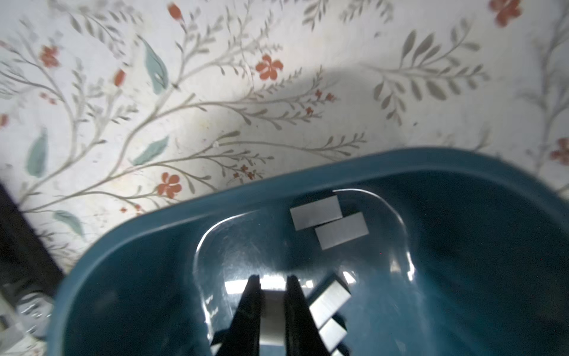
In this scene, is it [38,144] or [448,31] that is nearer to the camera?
[448,31]

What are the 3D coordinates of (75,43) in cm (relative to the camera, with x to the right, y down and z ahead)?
(-12.3, -7.5, 12.3)

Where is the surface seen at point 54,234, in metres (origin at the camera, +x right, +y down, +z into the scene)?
(-0.148, 0.039, 0.134)

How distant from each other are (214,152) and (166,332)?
0.093 m

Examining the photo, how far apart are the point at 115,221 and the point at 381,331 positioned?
0.579 feet

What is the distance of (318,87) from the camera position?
115 mm

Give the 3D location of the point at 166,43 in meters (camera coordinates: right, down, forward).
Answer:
(-0.064, -0.073, 0.119)

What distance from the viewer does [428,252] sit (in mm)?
107

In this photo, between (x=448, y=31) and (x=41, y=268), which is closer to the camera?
(x=448, y=31)

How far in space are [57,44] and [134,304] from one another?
0.503 feet

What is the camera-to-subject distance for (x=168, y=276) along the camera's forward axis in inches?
4.25

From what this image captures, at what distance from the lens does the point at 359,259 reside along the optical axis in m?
0.115

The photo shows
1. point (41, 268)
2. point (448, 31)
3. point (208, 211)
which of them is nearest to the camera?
point (208, 211)

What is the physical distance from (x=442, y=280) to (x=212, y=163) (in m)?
0.139

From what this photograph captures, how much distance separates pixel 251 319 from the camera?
67 mm

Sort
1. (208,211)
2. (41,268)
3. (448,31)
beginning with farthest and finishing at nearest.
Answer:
(41,268) > (448,31) > (208,211)

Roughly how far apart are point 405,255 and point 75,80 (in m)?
0.222

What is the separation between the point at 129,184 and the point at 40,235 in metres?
0.075

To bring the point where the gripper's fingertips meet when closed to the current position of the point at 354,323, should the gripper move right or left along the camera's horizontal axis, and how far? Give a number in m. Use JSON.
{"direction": "right", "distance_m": 0.049}

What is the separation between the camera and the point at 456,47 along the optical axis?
0.355 feet

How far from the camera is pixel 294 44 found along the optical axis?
114 mm

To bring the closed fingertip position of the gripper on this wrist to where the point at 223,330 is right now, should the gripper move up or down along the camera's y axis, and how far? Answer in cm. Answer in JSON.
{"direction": "down", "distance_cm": 4.1}

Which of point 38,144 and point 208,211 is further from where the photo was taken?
point 38,144

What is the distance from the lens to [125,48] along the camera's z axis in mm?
121

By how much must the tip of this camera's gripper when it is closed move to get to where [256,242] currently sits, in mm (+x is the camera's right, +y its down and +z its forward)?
(-9, -12, 24)

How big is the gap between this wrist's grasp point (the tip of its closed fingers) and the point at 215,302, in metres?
0.050

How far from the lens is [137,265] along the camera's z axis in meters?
0.081
